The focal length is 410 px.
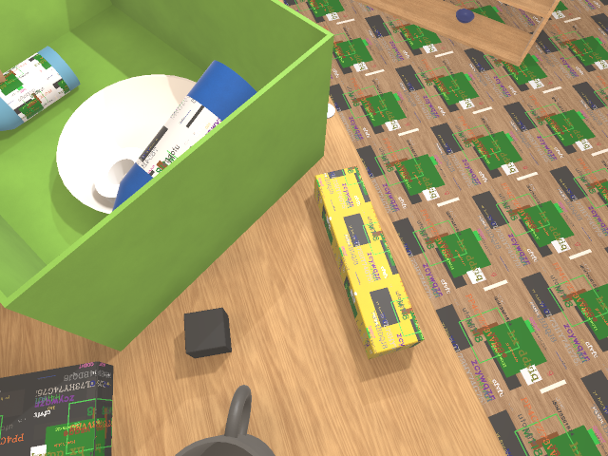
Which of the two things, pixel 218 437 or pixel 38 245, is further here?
pixel 38 245

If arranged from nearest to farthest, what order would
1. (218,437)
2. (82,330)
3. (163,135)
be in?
(218,437) < (82,330) < (163,135)

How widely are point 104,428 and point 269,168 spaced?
27.0 centimetres

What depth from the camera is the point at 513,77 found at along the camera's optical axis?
1.759 meters

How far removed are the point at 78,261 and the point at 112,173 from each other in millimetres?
197

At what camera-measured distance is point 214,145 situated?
0.301 metres

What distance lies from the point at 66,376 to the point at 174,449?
0.112 metres

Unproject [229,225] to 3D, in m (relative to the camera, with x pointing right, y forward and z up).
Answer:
(-0.074, 0.406, 0.002)

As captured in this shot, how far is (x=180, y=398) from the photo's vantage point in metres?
0.376

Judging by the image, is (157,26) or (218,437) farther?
(157,26)

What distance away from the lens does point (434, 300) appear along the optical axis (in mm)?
1346

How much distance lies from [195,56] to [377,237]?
336 mm

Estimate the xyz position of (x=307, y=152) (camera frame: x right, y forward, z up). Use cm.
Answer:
(0.4, 44.4, 8.1)

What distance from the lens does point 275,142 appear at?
0.372m

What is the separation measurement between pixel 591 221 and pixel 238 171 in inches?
61.32

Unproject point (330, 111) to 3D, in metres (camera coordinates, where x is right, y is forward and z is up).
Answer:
(0.033, 0.515, 0.146)

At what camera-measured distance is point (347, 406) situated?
0.374 metres

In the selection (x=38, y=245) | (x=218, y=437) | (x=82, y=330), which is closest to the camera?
(x=218, y=437)

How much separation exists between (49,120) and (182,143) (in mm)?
263

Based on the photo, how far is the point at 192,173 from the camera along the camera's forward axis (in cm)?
30.1

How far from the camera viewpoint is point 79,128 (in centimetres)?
46.4

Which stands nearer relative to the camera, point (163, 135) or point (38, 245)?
point (163, 135)

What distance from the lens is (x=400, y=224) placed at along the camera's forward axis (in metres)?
1.462
